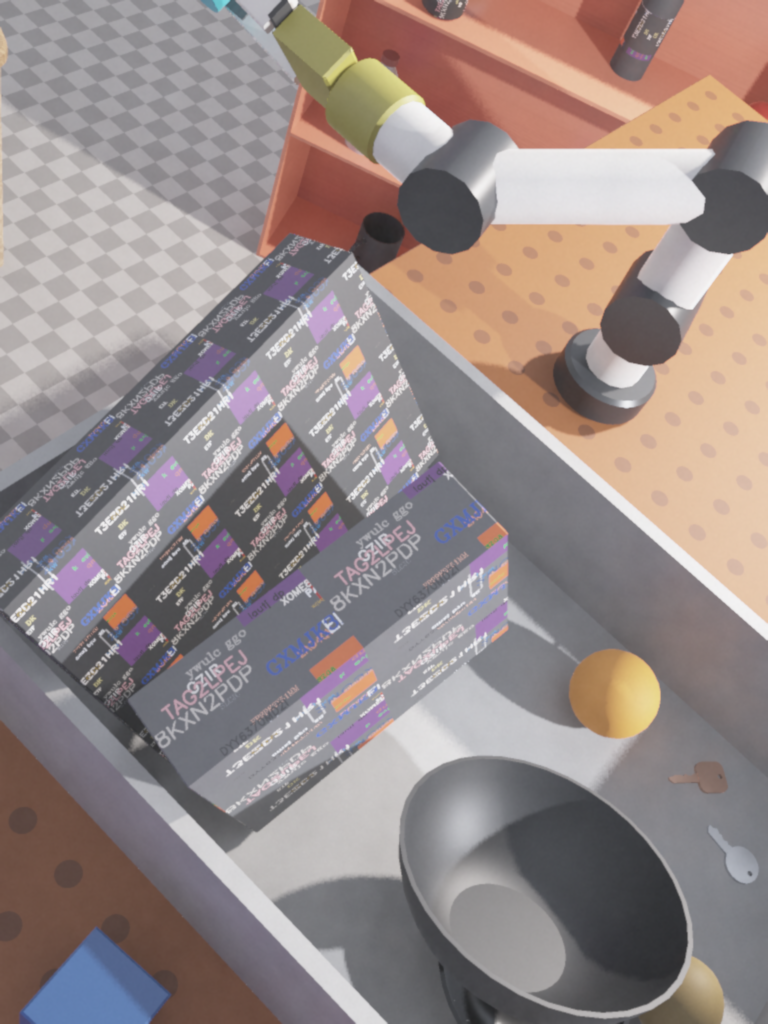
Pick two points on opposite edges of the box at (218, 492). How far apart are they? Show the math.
Real span ≈ 28.2 cm
Endpoints: (61, 668), (378, 314)
Apparent span = √((378 − 61)² + (668 − 314)²) = 475 px
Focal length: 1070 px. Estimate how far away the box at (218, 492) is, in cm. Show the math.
Distance = focal length × real span / apparent span = 1070 × 28.2 / 475 = 63.5 cm
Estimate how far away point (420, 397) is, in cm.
85.8
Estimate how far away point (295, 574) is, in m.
0.588
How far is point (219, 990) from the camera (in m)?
0.650
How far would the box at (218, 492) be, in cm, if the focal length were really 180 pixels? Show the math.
Distance = focal length × real span / apparent span = 180 × 28.2 / 475 = 10.7 cm
